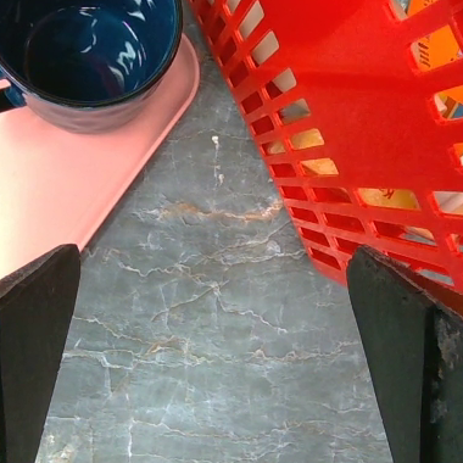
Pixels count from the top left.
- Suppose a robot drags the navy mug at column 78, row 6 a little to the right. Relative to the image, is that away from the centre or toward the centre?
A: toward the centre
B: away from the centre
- A
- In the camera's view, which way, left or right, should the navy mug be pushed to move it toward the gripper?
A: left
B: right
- B
